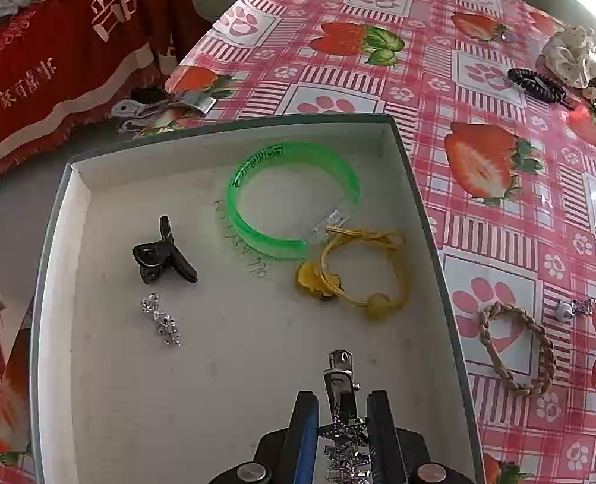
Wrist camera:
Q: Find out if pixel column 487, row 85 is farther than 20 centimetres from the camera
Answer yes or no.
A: Yes
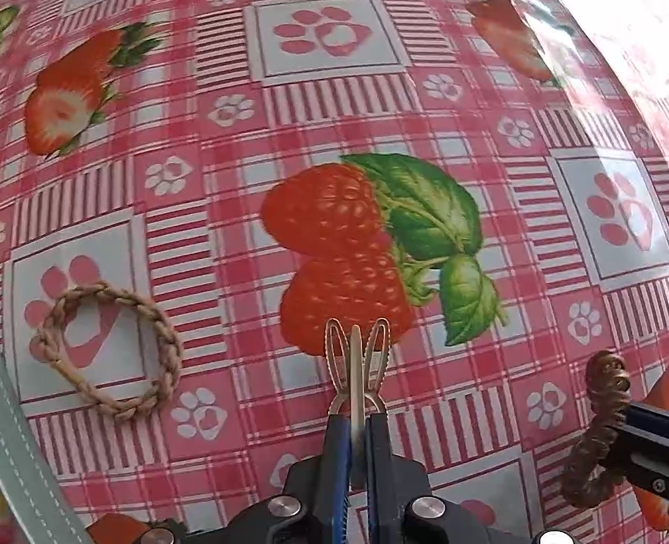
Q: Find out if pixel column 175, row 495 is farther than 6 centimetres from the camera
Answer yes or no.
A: Yes
